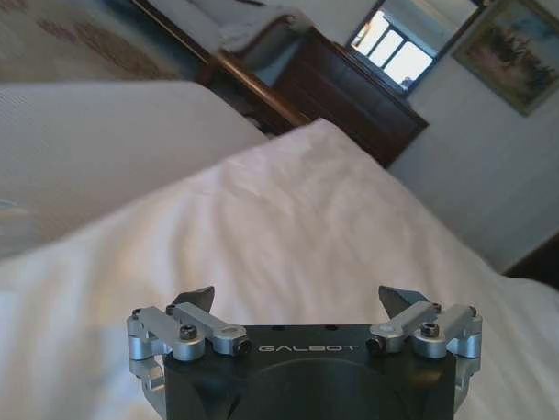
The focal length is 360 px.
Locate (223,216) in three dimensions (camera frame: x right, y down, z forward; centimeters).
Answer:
(-7.2, 0.8, 46.9)

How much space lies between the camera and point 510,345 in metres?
0.820

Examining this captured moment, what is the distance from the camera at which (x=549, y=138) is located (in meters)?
2.980

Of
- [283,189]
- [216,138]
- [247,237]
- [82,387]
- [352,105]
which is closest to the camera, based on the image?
[82,387]

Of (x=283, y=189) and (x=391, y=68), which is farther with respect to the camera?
(x=391, y=68)

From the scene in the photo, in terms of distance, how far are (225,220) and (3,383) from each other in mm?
295

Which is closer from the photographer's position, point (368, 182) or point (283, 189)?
point (283, 189)

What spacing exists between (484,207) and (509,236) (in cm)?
36.9

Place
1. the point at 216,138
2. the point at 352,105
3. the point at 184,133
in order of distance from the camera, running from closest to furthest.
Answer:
1. the point at 184,133
2. the point at 216,138
3. the point at 352,105

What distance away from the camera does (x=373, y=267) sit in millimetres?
650

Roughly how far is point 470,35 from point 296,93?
145.7cm

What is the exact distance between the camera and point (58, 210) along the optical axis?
1.743 feet

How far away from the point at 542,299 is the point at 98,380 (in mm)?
1569

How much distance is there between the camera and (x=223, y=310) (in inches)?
13.75

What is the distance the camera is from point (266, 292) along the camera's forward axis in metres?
0.405

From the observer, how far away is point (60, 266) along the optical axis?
0.903ft

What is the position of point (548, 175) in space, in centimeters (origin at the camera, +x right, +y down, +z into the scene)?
(228.3, -29.7, 306.5)

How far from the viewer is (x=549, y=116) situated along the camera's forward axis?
115.34 inches

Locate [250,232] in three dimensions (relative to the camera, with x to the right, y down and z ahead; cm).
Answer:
(-3.8, 2.9, 47.5)

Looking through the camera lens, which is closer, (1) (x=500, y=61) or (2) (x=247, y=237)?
(2) (x=247, y=237)

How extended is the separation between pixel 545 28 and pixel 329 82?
1.676 meters

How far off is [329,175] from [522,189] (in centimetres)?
299.2

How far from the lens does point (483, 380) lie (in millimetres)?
589
